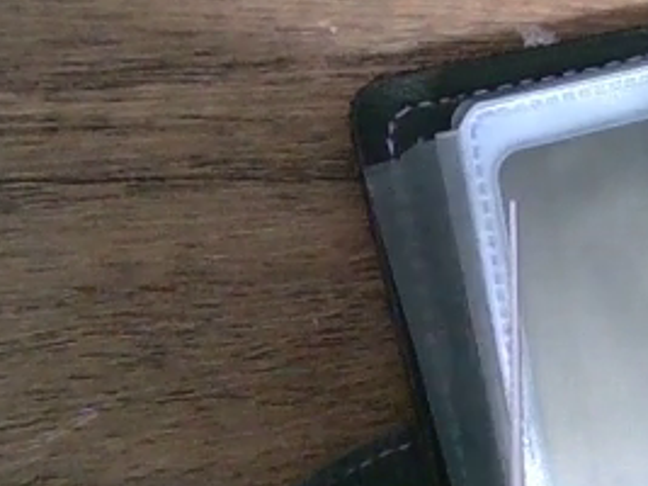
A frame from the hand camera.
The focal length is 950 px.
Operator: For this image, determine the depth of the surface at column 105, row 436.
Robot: around 0.114m
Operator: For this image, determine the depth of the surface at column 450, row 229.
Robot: around 0.109m
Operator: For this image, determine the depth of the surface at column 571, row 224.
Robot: around 0.110m
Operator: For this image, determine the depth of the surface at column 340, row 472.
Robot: around 0.118m
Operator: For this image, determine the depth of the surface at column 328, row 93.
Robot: around 0.112m
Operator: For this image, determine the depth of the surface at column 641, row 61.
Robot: around 0.112m
